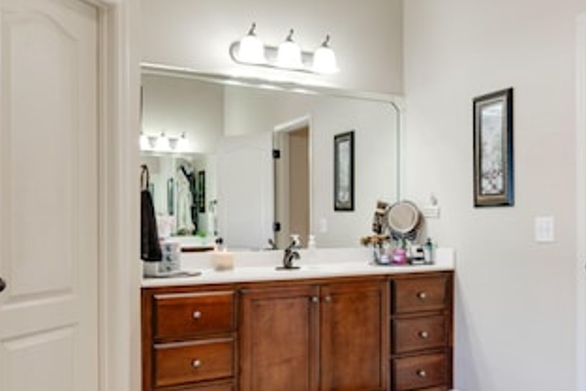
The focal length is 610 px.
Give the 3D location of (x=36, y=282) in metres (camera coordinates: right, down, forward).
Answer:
(-0.92, 0.32, 2.48)

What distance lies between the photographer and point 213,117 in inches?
143

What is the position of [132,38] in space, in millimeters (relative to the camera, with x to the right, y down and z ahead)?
(-662, -669, 2811)

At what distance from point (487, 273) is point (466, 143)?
764 millimetres

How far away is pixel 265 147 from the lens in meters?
3.76

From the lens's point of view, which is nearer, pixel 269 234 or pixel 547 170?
pixel 547 170

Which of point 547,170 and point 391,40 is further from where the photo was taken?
point 391,40

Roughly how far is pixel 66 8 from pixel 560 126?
2184mm

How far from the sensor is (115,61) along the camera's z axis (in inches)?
108

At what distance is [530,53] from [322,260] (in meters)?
1.77

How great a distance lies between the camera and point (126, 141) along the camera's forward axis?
2.76 metres

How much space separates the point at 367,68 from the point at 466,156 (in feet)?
3.10

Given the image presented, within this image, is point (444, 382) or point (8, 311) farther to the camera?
point (444, 382)

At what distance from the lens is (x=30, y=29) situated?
2.46 meters

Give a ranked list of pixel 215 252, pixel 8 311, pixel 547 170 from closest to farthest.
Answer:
1. pixel 8 311
2. pixel 547 170
3. pixel 215 252

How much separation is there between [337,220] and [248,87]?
988 mm

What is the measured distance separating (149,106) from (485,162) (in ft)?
6.04

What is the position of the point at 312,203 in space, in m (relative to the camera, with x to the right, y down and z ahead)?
(0.14, 0.05, 3.91)

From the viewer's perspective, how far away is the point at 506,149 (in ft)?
10.2

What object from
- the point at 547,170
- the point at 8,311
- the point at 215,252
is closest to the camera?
the point at 8,311

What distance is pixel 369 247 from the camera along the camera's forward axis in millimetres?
3985

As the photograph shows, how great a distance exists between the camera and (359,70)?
156 inches

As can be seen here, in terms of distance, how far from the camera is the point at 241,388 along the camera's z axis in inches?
124
